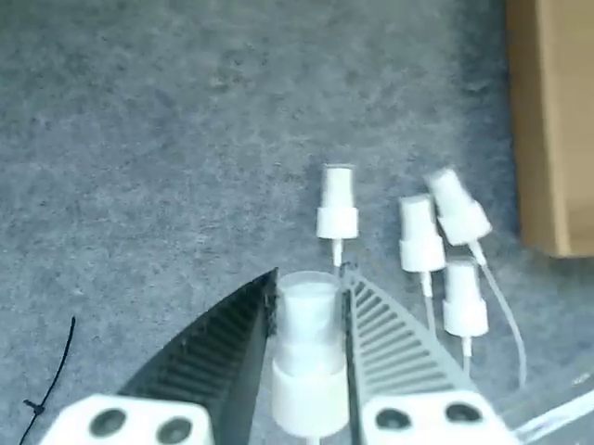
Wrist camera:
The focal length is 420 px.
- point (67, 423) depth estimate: 7.3 centimetres
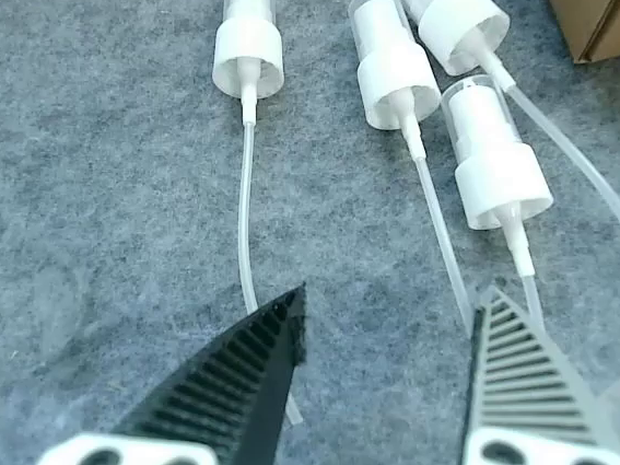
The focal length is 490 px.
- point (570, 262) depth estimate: 14.2 centimetres
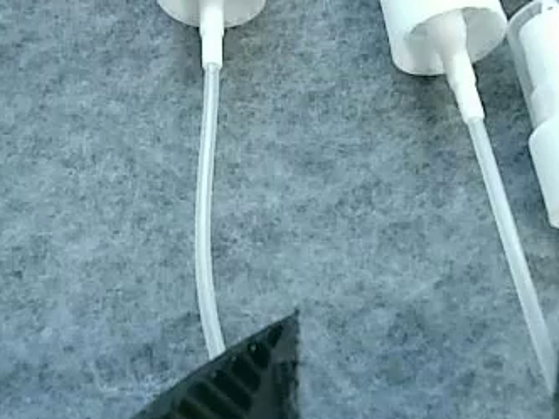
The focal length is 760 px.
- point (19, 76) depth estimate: 18.3 centimetres
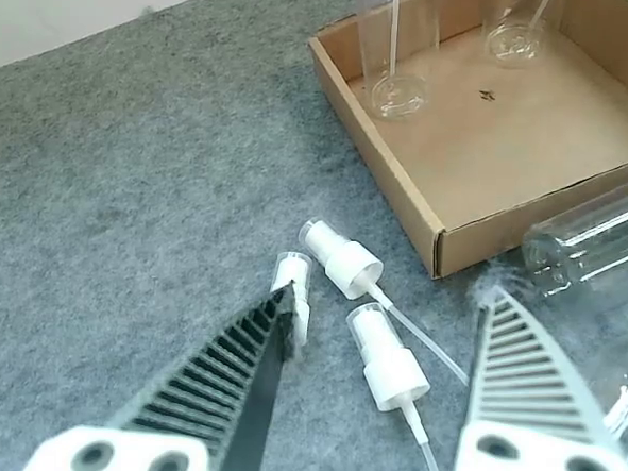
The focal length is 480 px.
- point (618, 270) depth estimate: 19.5 centimetres
